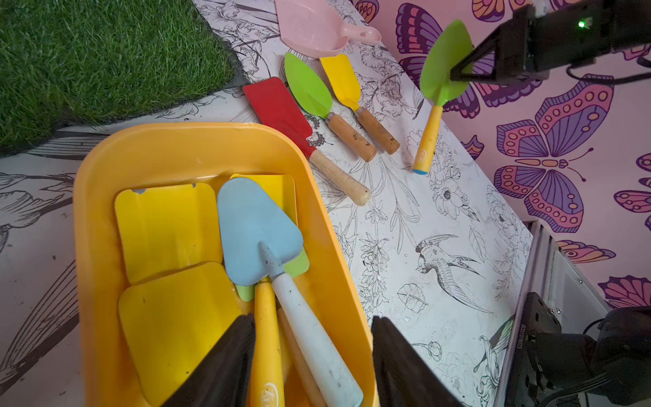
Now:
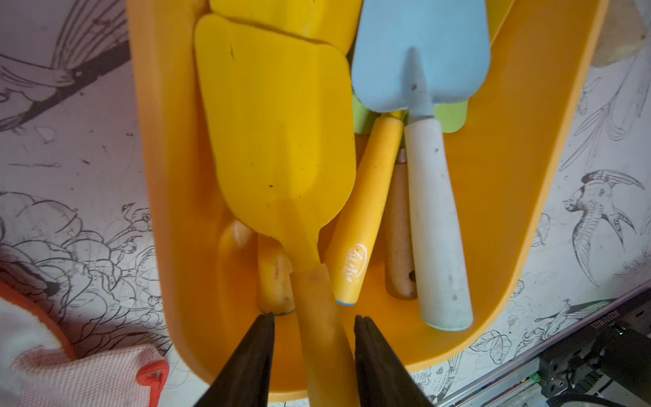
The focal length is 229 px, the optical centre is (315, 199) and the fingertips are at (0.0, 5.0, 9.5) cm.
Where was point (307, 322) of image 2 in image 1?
out of view
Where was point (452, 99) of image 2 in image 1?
[292, 256]
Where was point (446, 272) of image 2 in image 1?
[326, 369]
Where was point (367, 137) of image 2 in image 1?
[253, 301]
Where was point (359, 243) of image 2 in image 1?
[267, 383]
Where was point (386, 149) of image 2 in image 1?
[264, 303]
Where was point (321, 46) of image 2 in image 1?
[204, 265]
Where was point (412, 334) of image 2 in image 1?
out of view
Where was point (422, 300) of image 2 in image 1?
[324, 402]
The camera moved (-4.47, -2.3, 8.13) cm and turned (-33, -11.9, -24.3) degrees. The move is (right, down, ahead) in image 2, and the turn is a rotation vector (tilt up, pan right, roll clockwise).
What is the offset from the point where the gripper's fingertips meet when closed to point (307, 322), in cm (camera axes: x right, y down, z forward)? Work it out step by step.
Match in image 1: out of view, so can't triangulate
Depth by eye ≈ 8.2 cm
Right of the camera ≈ -0.3 cm
Down from the camera ≈ 4.1 cm
Offset = (right, down, depth) - fingertips = (-0.3, 4.1, 8.2) - (0.0, 5.0, 9.5) = (-0.3, -0.9, -1.3) cm
Would closing now pinch that exact spot? maybe
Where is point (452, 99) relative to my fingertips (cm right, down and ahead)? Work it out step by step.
Match in image 1: (292, 256)
Lens distortion: small
Corrected for the turn = (292, 256) rotated by (33, 11.9, 24.3) degrees = (347, 119)
Disparity in x = 347 - 452 = -105 px
Pixels from centre = 347 - 315 = 32 px
Depth = (focal length * move right - pixels from centre * move ahead) / disparity = (229 * (-4.47) - 32 * 8.13) / (-105) = (-1023.63 - 260.16) / (-105) = -1283.79 / (-105) = 12.2 cm
Right of the camera ≈ 7.3 cm
Down from the camera ≈ -5.0 cm
Offset = (right, down, depth) - fingertips = (7.3, -5.0, 12.2) - (0.0, 5.0, 9.5) = (7.3, -10.0, 2.7) cm
Would closing now pinch that exact spot? no
